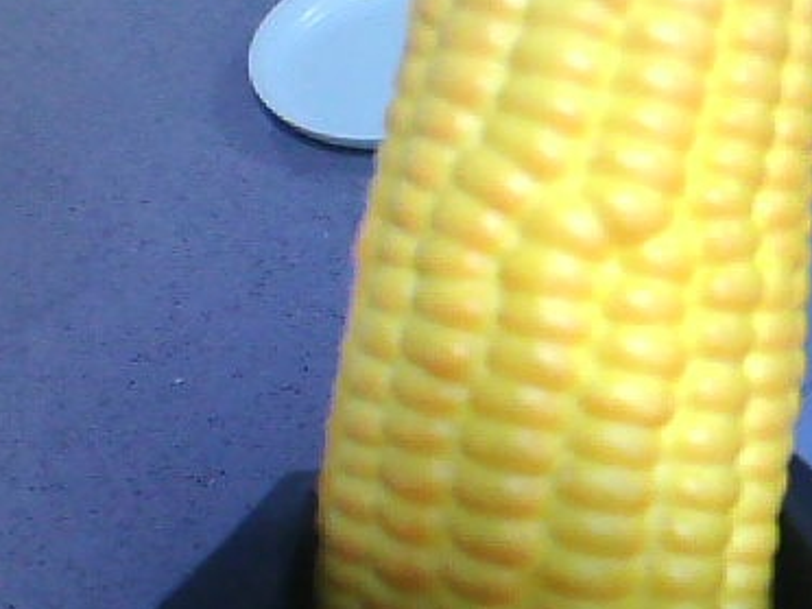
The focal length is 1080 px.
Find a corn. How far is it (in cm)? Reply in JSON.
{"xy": [572, 367], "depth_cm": 9.1}
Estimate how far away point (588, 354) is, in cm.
9.1
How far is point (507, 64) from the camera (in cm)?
9.4
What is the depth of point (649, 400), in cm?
9.2
